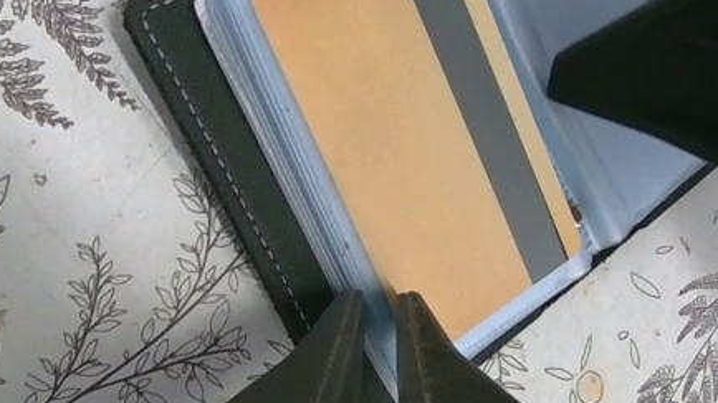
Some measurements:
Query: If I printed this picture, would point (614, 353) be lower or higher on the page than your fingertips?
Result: lower
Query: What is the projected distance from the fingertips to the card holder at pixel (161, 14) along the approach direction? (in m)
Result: 0.037 meters
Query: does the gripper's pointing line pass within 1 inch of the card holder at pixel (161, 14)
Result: no
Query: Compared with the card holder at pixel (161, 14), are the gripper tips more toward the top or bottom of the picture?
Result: bottom
